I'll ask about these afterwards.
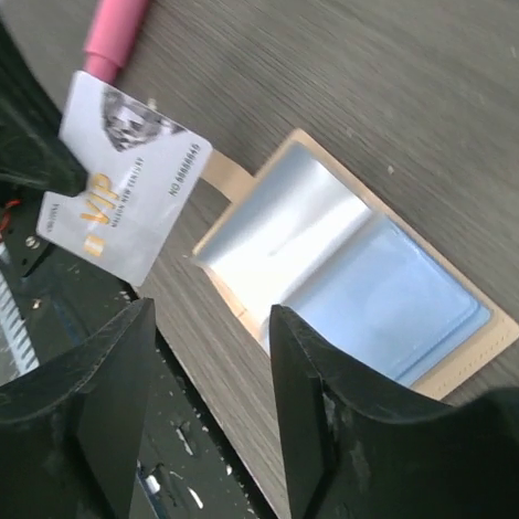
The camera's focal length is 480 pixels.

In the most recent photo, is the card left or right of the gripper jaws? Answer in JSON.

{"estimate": "left"}

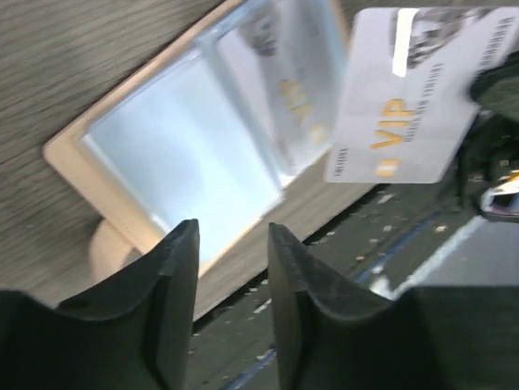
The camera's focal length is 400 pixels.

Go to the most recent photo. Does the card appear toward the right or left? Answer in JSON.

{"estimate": "right"}

